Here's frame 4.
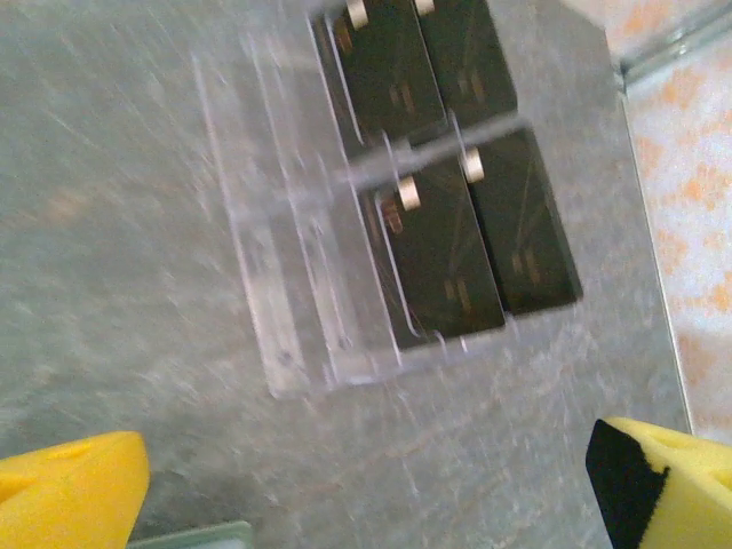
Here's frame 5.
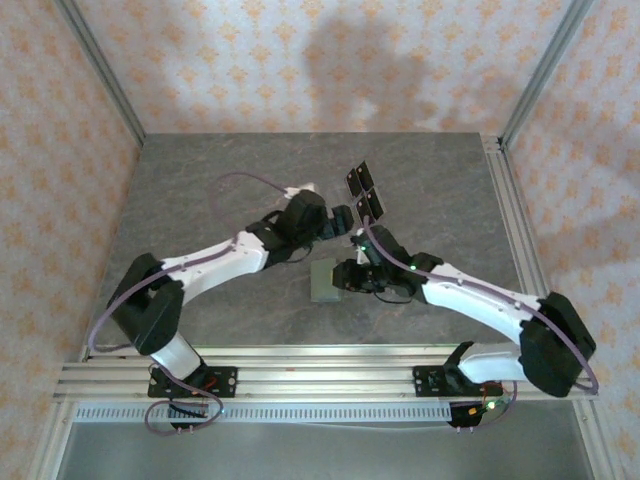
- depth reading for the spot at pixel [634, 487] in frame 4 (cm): 7.9
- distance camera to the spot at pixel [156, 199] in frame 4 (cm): 22.3
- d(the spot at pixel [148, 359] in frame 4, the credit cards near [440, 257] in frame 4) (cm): 14.4
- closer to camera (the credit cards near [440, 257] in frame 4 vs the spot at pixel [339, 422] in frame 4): credit cards near [440, 257] in frame 4
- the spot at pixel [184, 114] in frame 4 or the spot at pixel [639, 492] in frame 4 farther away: spot at pixel [184, 114] in frame 4
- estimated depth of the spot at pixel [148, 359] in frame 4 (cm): 20.5
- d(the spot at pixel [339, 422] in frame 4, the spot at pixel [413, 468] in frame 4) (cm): 5.9
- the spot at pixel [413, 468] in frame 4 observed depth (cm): 27.0
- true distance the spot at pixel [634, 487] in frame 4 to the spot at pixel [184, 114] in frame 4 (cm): 24.8
